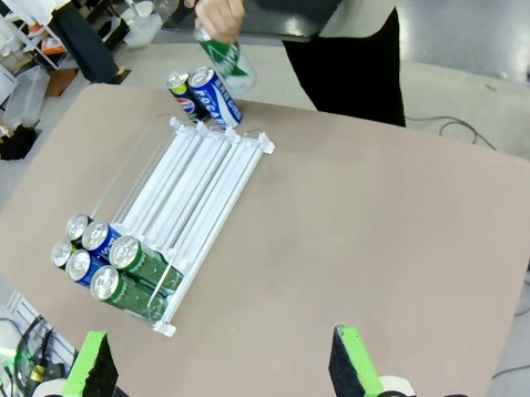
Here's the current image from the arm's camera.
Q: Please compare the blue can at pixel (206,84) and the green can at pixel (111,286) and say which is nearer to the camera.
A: green can
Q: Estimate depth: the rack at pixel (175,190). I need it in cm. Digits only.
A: 76.7
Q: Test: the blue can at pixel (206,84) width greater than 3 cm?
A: yes
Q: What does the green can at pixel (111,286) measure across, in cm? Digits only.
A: 4.5
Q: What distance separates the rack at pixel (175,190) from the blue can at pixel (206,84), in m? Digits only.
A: 0.208
